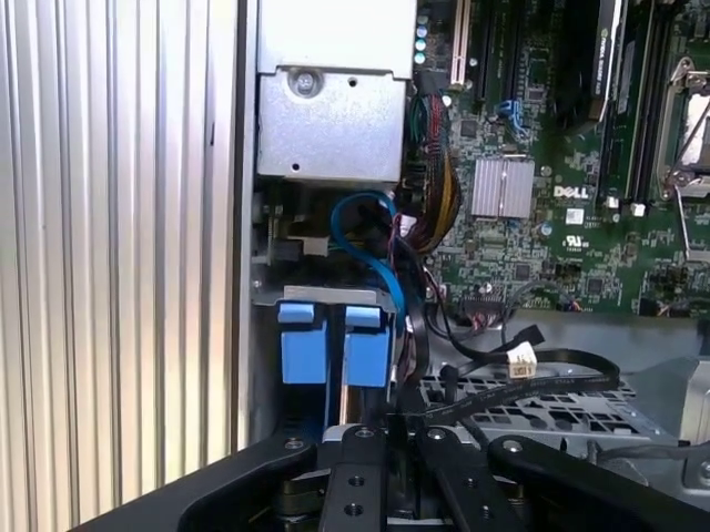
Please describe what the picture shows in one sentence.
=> The picture shows the open interior of a Dell computer, with a circuit board, cables and metal housings, beside a ribbed metallic surface, while a black gripper reaches in from the bottom edge.
Quick one: depth of the spot at (520, 357)?
=> 0.323 m
depth of pixel (621, 200)
=> 0.313 m
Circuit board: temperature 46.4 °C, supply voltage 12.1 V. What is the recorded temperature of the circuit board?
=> The recorded temperature of the circuit board is 46.4 °C.
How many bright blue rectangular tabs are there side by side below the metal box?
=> There are two bright blue rectangular tabs.
Say the depth of pixel (190, 287).
=> 0.365 m
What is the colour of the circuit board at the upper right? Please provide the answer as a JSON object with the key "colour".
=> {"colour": "green"}
Depth estimate for pixel (9, 353), please.
=> 0.375 m
